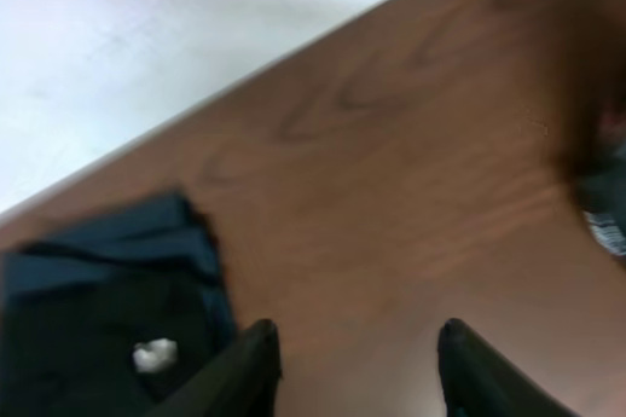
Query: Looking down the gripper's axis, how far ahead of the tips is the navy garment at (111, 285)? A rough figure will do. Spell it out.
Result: Ten inches.
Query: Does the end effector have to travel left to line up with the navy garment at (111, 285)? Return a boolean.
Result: True
